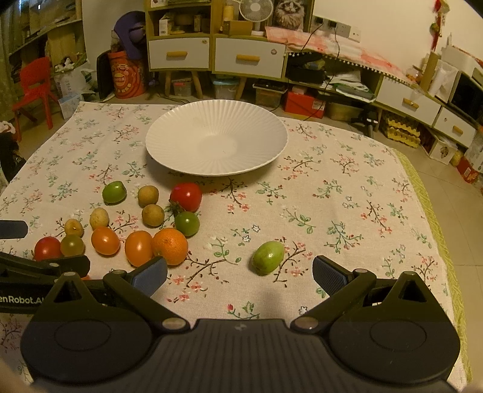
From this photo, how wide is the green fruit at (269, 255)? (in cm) 2.6 centimeters.
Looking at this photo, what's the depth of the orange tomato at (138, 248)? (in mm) 207 millimeters.
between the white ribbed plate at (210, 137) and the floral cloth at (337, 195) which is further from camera The white ribbed plate.
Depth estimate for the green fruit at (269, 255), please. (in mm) 210 millimeters.
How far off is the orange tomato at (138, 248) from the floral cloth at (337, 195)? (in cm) 26.0 centimeters.
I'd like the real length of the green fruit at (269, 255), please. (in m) 0.037 meters.
